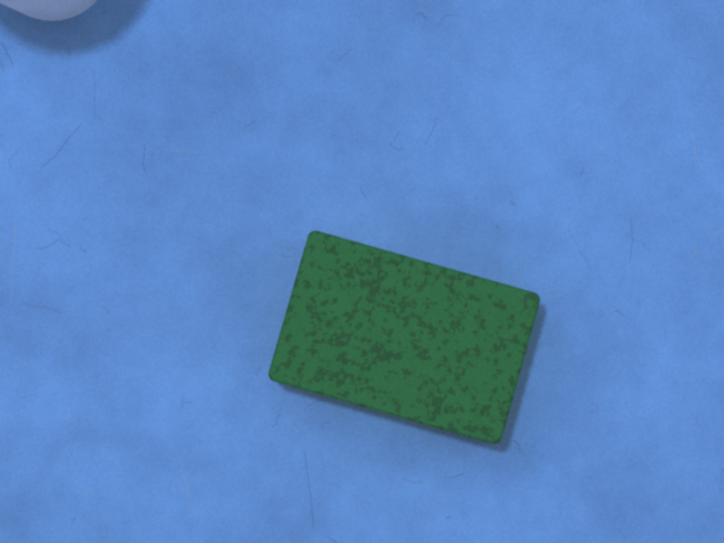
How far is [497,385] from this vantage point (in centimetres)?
74.1

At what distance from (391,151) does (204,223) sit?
89 mm

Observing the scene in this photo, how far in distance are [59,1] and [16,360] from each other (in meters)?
0.162

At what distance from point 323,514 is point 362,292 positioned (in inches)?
4.07

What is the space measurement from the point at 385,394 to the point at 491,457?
0.065m

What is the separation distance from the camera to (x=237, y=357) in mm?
776

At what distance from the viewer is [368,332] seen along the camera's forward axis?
74.2 centimetres

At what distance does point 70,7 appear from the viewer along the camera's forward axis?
75.8 cm

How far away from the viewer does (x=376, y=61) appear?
0.784m

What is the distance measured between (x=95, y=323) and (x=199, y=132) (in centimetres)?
9.7

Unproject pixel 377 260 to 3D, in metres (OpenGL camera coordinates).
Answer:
(0.007, 0.005, -0.745)

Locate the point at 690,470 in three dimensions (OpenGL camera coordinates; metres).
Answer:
(0.146, -0.088, -0.772)

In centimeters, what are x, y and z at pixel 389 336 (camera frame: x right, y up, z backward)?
(1.2, -2.8, -74.2)

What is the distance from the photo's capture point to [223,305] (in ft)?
2.550

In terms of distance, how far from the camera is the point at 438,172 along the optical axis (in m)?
0.781

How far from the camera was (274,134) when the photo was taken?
2.567 feet

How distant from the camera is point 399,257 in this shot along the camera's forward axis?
0.745 meters

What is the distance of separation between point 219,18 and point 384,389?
0.185 meters
